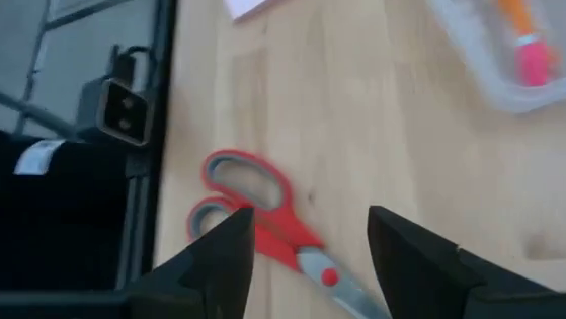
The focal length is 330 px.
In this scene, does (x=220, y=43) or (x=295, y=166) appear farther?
(x=220, y=43)

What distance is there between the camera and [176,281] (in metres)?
0.059

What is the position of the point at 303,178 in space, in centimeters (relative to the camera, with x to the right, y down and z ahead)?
(1.3, 1.3, 21.9)

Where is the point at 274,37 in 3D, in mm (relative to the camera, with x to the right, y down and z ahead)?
(-7, -99, 269)

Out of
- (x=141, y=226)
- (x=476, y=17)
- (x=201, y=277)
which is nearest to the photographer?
(x=201, y=277)

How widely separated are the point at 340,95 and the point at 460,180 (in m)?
0.095

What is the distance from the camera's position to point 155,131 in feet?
0.878

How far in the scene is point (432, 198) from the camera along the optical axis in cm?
18.6

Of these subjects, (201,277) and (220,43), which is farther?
(220,43)

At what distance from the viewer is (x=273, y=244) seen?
201mm

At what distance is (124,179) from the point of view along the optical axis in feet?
0.894

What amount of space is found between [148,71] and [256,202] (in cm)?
16.7

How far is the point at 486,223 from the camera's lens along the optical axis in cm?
17.2

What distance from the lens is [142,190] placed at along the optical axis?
0.846ft

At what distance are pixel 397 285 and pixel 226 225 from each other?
47mm

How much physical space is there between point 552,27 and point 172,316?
253 mm

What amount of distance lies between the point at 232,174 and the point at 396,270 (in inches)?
6.70

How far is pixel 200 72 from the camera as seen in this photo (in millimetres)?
286

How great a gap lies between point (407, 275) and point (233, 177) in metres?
0.174

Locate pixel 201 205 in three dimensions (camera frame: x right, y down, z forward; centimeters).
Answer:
(-5.6, 3.2, 22.8)

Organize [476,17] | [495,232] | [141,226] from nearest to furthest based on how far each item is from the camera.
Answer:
[495,232] → [476,17] → [141,226]

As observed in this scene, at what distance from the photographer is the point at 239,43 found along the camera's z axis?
281 mm
